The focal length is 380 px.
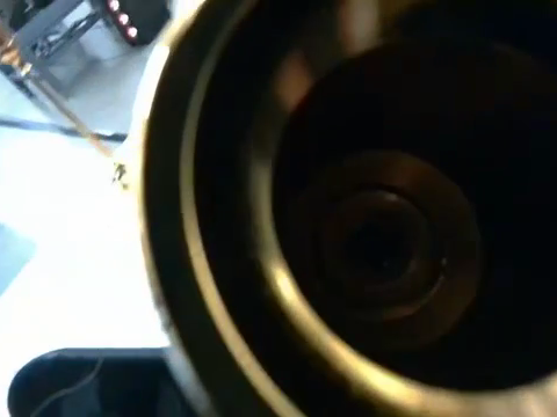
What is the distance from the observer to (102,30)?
385.3cm

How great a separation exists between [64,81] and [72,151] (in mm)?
1100

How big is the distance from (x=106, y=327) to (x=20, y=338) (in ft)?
0.316

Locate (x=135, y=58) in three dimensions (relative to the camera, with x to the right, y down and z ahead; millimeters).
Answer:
(-1276, -1342, 3398)

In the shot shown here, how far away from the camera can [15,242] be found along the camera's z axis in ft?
7.561

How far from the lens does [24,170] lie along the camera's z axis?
281.7cm

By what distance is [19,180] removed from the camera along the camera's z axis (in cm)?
275.9

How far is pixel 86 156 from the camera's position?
2645mm

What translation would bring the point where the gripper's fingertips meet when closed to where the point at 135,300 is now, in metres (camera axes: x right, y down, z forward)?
(-0.140, 0.061, 0.226)

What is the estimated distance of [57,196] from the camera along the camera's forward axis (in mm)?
2468

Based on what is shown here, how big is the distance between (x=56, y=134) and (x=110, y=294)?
3.162 m

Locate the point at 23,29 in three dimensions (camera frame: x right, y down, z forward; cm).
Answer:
(-195.6, -137.9, 294.8)

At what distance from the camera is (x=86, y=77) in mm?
3478

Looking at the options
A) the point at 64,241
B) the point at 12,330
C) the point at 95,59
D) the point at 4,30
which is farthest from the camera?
the point at 95,59

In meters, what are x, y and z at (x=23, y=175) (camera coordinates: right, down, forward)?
(-1.844, -0.239, 2.776)

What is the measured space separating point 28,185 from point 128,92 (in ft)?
3.358

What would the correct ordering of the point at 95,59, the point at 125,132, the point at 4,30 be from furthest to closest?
the point at 95,59 > the point at 125,132 > the point at 4,30

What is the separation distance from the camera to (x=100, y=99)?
3.141 metres

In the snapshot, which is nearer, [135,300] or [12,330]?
[135,300]

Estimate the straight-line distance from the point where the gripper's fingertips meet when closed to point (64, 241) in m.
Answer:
0.398

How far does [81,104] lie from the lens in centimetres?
317.5

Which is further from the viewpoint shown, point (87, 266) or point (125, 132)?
point (125, 132)

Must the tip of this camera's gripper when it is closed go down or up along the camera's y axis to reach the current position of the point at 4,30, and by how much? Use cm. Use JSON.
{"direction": "up", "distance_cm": 17.4}

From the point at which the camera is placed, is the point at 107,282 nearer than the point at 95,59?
Yes

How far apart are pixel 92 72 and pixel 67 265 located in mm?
3686

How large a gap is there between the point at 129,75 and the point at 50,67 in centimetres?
75.3
